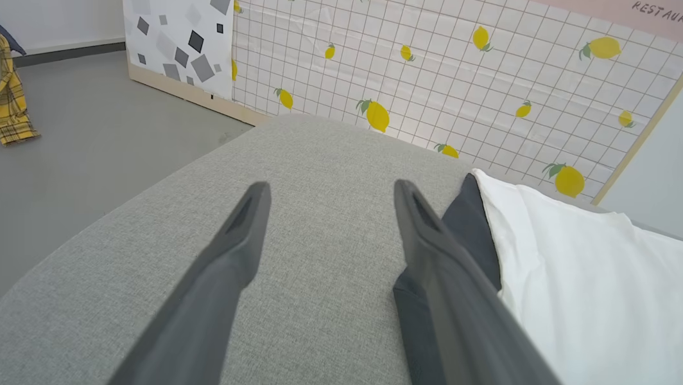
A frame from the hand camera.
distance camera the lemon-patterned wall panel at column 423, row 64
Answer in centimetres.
about 90.6 centimetres
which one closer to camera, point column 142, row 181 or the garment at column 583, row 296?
the garment at column 583, row 296
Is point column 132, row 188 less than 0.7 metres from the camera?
no
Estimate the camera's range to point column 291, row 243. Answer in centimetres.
about 29.1 centimetres
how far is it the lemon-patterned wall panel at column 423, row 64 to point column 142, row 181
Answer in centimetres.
about 90.2 centimetres
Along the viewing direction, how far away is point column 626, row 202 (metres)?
about 1.061 metres
